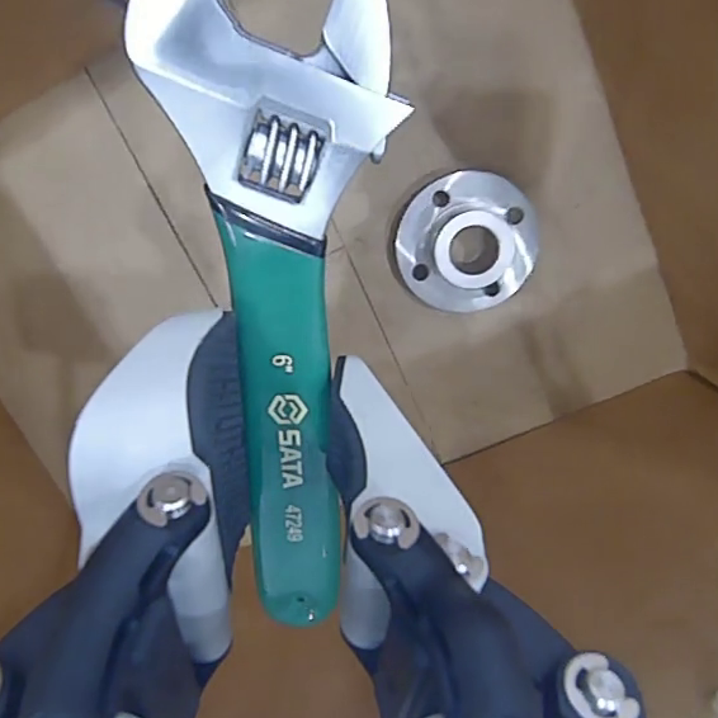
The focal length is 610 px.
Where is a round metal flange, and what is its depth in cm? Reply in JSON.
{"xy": [469, 237], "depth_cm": 25.2}
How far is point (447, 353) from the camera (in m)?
0.271
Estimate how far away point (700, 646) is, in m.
0.167
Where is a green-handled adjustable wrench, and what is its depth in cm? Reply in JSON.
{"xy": [278, 130], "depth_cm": 10.2}
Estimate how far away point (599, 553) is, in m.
0.210
